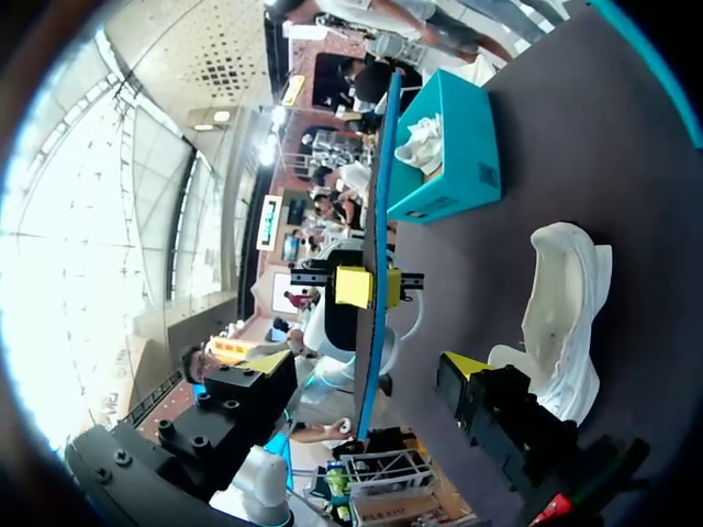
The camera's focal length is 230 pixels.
Question: From where the camera sits, does pixel x=446, y=94 lie nearer than pixel x=275, y=118? True or false?
Answer: True.

Question: Please tell me whether pixel x=459, y=264 or pixel x=377, y=338 is farther from the camera. Answer in a sentence.
Answer: It would be pixel x=459, y=264.

Question: What's the depth of pixel x=505, y=260 in this frame? Tell me briefly.
Answer: Around 0.367 metres.

Question: Say the depth of pixel x=335, y=79. Tell me briefly.
Answer: Around 4.334 metres.

